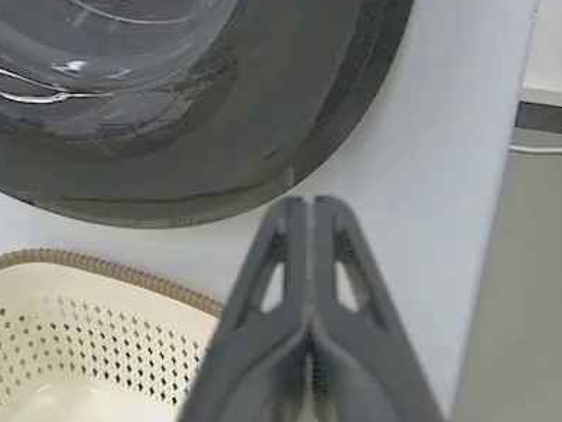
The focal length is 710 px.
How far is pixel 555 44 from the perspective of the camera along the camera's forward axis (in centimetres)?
94.9

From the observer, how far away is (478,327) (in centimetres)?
75.9

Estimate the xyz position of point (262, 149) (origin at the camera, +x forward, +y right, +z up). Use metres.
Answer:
(0.444, -0.012, 0.039)

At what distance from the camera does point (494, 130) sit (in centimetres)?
43.4

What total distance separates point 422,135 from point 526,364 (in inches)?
14.59

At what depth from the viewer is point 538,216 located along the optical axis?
2.924 feet

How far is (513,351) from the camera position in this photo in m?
0.733

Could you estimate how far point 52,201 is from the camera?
1.792 ft

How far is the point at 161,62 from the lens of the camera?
482 mm

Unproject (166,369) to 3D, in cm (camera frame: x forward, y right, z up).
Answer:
(65.7, -10.5, -14.4)

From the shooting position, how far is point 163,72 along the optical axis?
0.476 m

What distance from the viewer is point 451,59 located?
41.3cm

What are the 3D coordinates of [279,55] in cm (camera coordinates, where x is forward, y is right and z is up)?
(40.5, -0.1, 9.0)
